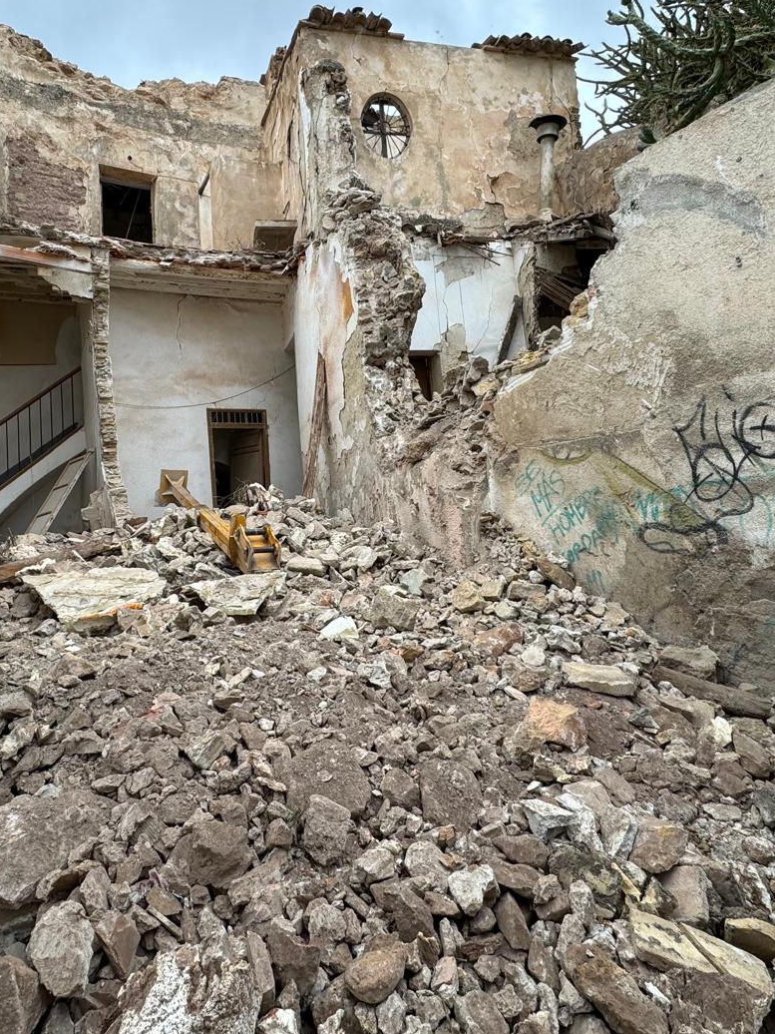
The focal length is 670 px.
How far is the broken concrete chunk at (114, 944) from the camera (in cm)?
211.1
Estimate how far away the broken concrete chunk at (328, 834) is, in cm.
240.4
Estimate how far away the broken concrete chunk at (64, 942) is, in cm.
209.6
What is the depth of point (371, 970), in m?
1.93
